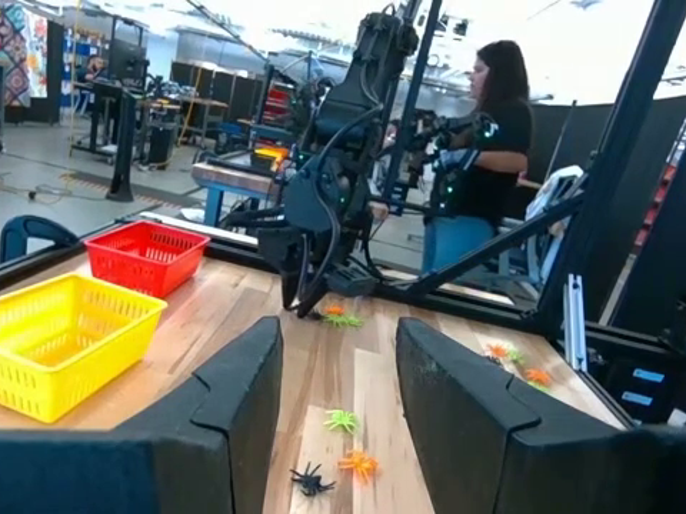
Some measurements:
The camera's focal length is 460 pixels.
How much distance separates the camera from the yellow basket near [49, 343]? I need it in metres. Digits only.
0.412

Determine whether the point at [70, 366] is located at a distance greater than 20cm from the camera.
yes

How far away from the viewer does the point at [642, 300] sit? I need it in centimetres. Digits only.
260.6

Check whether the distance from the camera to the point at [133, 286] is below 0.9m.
yes

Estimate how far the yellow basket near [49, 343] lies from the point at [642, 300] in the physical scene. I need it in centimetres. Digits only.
288.6

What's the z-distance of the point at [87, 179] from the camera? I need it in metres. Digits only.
4.379

